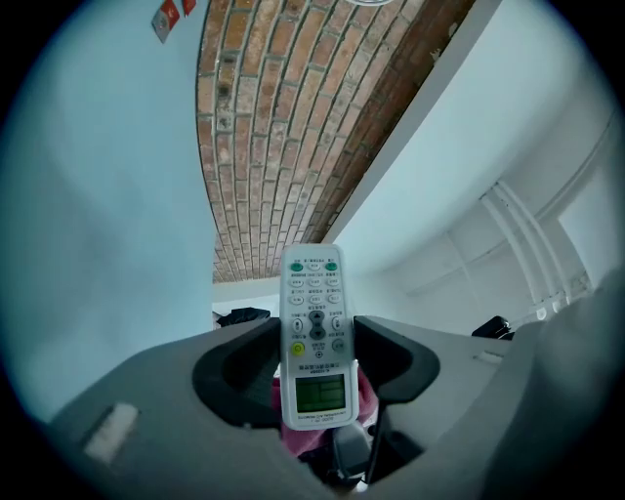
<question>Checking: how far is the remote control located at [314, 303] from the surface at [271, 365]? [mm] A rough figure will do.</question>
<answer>roughly 48 millimeters</answer>
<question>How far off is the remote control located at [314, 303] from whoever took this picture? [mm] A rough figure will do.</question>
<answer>roughly 87 millimeters</answer>
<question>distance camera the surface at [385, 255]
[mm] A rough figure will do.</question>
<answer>roughly 1540 millimeters</answer>
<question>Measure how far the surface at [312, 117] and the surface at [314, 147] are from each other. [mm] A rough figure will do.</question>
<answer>roughly 115 millimeters</answer>
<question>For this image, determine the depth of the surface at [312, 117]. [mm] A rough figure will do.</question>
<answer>roughly 393 millimeters</answer>
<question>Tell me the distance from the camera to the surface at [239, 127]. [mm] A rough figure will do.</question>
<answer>roughly 356 millimeters</answer>
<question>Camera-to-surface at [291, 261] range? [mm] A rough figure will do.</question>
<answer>roughly 96 millimeters</answer>
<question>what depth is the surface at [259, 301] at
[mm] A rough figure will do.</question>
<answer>roughly 1504 millimeters</answer>
